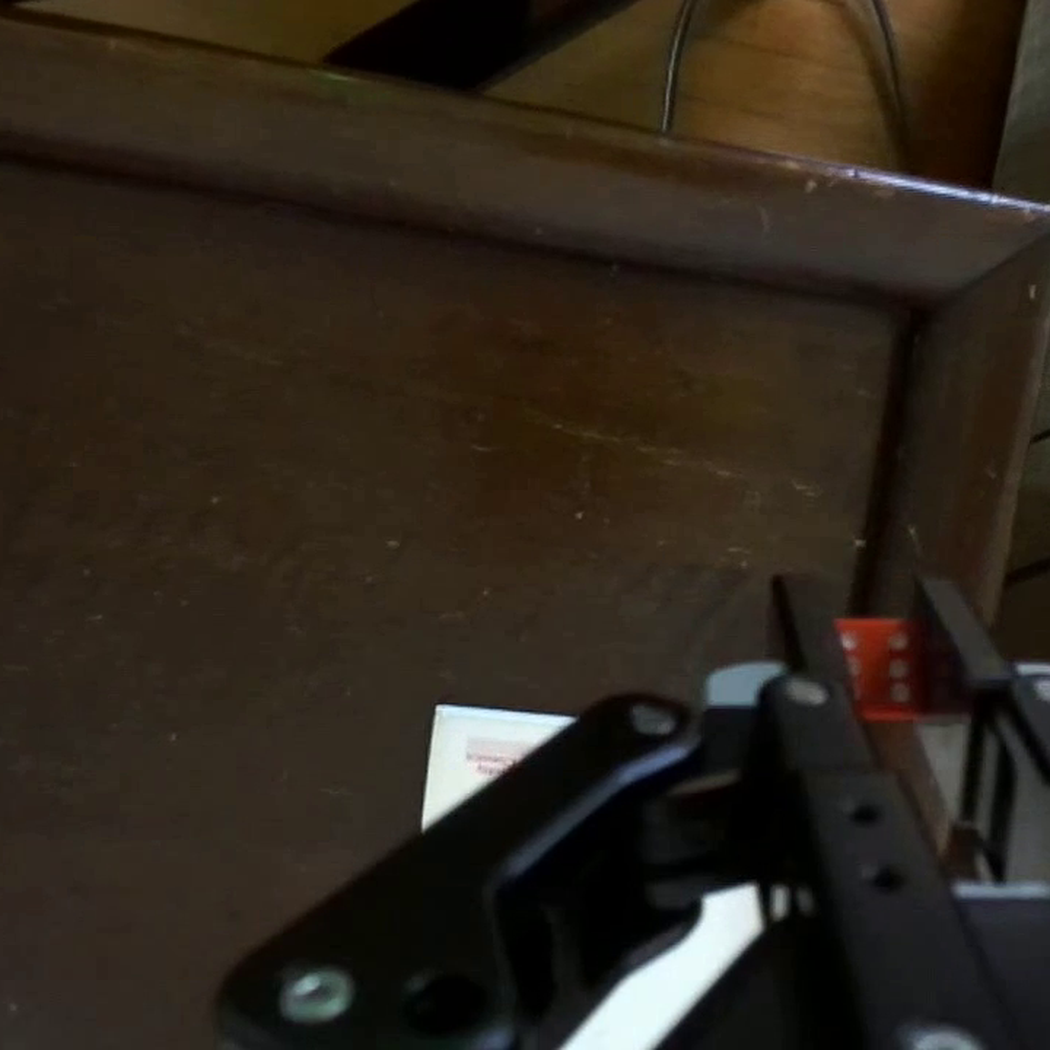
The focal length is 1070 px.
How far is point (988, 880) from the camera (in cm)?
12.9
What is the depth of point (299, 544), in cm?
30.5
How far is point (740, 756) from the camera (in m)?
0.124
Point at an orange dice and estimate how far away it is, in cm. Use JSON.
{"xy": [884, 668], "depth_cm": 16.0}
